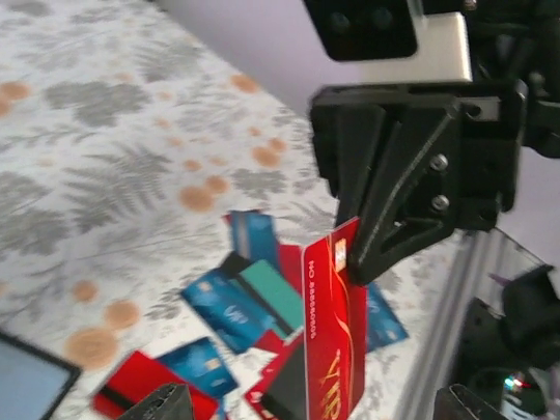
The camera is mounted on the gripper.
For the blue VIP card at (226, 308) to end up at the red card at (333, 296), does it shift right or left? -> Right
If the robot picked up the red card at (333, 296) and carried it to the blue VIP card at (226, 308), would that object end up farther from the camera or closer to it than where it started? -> Farther
